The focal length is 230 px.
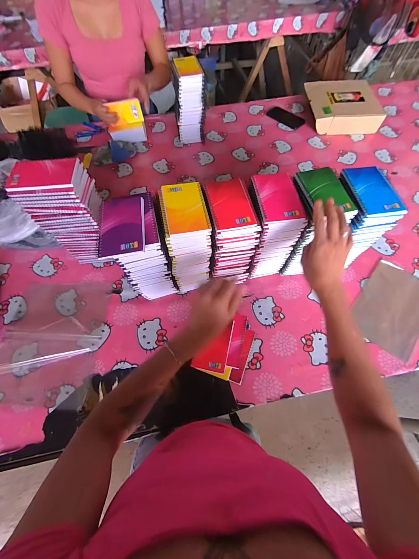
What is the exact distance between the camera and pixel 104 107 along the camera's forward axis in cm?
86.2

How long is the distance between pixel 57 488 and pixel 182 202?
18.13 inches

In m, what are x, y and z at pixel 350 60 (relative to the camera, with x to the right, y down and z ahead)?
(1.004, -1.561, 1.639)

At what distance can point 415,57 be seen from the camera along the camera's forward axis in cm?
130.8

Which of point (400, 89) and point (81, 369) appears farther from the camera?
point (400, 89)

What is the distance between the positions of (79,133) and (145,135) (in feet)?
1.042

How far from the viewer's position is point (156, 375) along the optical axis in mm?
391

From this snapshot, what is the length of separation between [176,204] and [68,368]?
48.7cm

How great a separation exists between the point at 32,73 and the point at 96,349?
84.69 inches

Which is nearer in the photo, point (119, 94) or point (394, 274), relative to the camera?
point (394, 274)

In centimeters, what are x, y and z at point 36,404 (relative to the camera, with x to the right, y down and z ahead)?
(-41.1, 29.6, 54.5)

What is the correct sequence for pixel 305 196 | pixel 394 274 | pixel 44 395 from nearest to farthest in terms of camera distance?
pixel 305 196 → pixel 44 395 → pixel 394 274

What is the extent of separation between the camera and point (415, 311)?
621 millimetres

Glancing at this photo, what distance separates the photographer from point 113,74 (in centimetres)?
94.0

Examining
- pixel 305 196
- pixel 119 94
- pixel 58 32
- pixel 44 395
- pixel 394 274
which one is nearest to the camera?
pixel 305 196

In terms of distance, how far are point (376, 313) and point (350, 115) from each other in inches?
32.86

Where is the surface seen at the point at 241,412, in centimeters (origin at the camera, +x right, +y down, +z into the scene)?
(18.4, 75.7, 130.6)

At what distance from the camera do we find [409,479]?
0.261m

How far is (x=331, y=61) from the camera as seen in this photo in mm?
1711

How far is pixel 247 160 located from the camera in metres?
0.918

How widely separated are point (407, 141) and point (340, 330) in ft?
3.493

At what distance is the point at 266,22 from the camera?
1623mm

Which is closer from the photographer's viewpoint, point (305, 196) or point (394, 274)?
point (305, 196)
